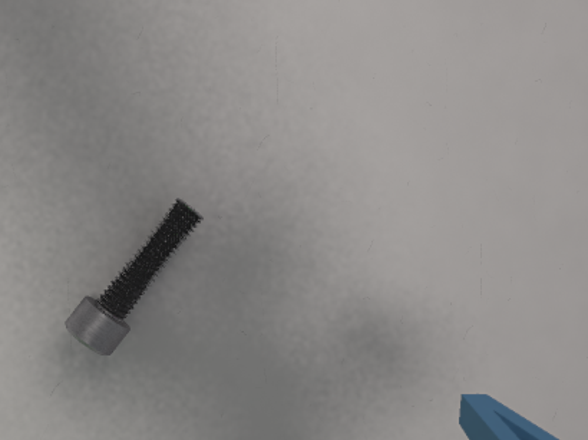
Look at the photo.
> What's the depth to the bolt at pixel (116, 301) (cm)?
Depth: 30.0 centimetres.
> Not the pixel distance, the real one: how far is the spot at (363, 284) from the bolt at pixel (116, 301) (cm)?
approx 15.6 centimetres
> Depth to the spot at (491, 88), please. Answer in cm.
I'd estimate 39.5 centimetres.
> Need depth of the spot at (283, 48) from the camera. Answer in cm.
Approximately 35.1 centimetres.
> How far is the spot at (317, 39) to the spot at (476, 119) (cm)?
Around 12.0 centimetres.
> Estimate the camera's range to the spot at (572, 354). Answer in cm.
Looks like 41.9 centimetres.
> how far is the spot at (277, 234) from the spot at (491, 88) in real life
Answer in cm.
It comes to 17.5 centimetres.
